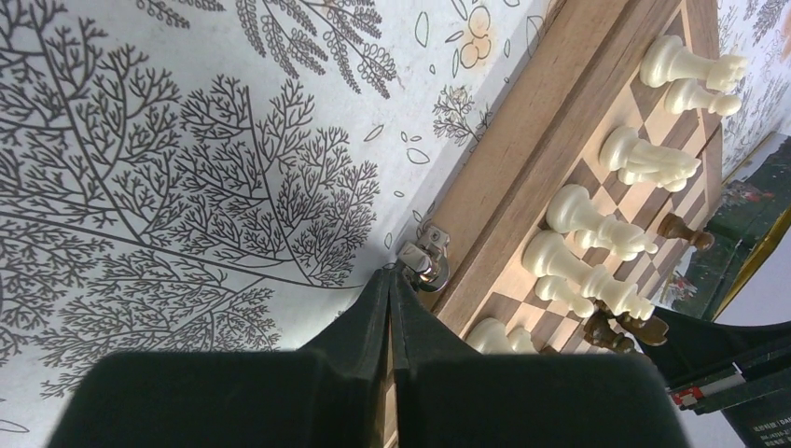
**Question:** After going 3 inches forward, am I still short of the board at [594, 98]? Yes or no?
**Answer:** No

**Question:** how much do we shift the wrist sideways to center the fingers on the board at [594, 98]
I need it in inches.
**Answer:** 2.7 right

